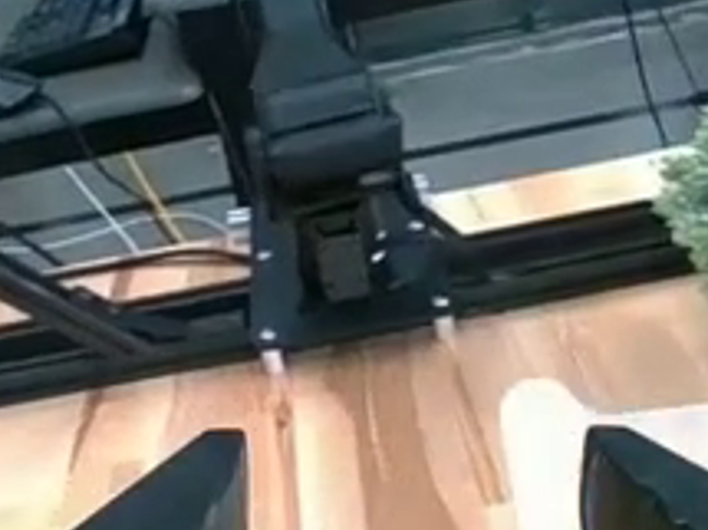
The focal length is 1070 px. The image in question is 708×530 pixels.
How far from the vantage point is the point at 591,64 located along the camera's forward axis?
3.397 m

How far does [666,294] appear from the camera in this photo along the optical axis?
64.6cm

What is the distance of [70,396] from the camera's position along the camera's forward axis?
0.658 meters

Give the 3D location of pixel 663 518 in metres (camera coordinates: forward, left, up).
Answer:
(0.083, -0.024, -0.020)

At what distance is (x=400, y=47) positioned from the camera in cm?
362.3

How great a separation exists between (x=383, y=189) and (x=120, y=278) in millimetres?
238

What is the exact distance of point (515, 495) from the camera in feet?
1.642

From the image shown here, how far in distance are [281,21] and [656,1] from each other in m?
3.251

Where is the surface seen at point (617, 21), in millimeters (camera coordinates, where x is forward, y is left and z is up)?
(3605, -879, 816)

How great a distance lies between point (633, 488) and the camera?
0.292ft

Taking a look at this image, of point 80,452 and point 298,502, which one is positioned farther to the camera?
point 80,452

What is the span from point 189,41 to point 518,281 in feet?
1.478

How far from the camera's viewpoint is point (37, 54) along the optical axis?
3.449 feet

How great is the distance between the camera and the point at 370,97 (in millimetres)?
597

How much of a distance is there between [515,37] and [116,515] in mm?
3658

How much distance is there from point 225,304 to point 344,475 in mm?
180

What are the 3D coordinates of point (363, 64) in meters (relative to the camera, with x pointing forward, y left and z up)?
(0.603, -0.005, 0.113)

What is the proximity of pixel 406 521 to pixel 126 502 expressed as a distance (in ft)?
1.437

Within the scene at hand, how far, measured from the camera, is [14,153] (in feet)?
3.145
